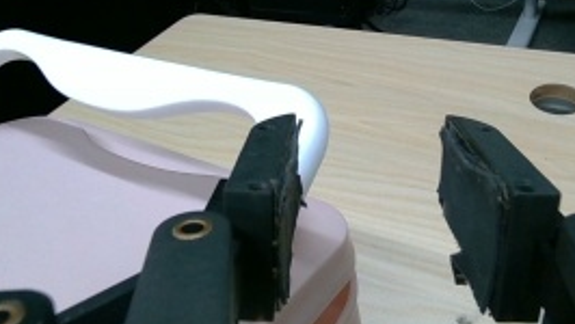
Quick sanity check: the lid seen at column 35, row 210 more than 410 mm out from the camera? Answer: No
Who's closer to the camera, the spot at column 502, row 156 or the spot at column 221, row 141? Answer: spot at column 502, row 156
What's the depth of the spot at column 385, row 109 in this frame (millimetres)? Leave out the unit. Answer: 468
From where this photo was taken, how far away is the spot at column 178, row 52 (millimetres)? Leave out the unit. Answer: 653
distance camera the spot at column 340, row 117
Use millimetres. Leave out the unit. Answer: 472
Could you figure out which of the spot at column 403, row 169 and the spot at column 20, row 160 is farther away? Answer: spot at column 403, row 169
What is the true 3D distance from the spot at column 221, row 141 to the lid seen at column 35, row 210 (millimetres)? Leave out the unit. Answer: 308
